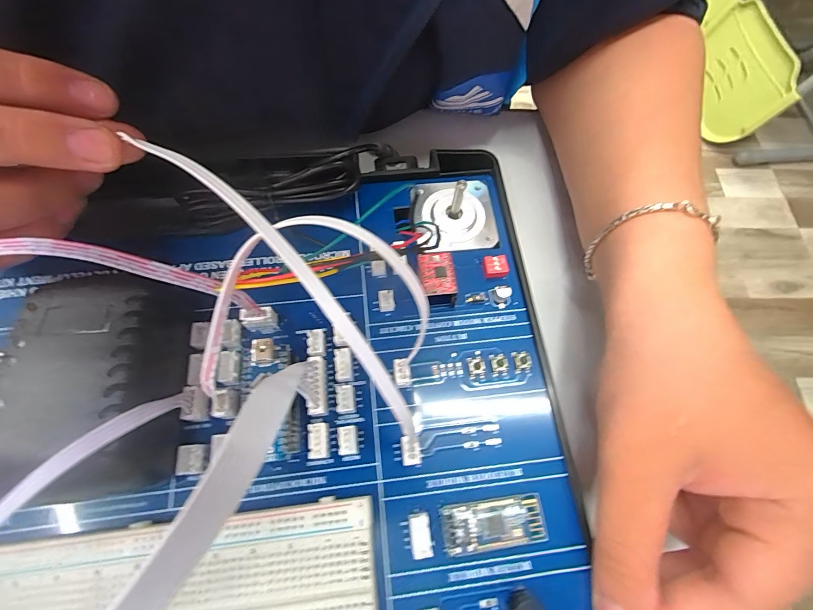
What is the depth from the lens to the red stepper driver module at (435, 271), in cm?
17.1
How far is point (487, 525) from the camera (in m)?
0.136
